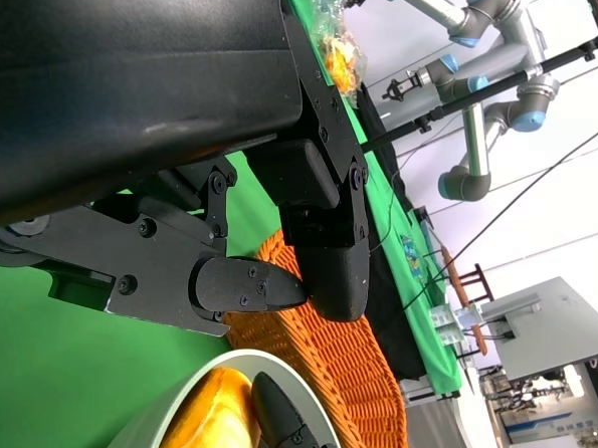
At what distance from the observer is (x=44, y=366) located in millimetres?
221

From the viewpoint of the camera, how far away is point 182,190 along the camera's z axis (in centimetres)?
12.7

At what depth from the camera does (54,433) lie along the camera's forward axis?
0.694ft

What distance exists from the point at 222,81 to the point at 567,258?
2325 mm

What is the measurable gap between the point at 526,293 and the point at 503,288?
54.8 cm

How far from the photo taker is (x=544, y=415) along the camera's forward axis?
14.712ft

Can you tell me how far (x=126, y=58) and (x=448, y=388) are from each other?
3.648 ft

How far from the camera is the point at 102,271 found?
0.097 meters

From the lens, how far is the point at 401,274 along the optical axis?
3.186 ft

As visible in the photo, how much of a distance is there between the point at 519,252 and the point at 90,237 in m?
2.218

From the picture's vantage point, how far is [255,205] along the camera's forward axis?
53.9 centimetres

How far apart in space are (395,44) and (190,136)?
5.837 feet

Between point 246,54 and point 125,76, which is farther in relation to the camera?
point 246,54

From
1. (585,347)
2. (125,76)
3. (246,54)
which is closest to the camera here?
(125,76)

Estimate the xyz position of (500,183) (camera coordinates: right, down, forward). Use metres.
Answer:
(0.956, -0.194, 1.845)

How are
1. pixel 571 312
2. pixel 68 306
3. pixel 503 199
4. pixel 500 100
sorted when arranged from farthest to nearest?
pixel 503 199 → pixel 500 100 → pixel 571 312 → pixel 68 306

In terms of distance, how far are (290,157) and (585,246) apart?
7.520 ft

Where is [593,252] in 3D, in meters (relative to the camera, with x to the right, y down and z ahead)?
(1.474, 0.143, 1.908)

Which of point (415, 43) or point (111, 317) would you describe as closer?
point (111, 317)

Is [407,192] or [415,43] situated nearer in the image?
[415,43]

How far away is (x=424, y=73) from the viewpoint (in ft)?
4.423

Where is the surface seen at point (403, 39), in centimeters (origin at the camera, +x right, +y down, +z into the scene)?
(43.3, -76.4, 162.6)

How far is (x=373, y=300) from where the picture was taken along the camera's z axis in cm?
99.9
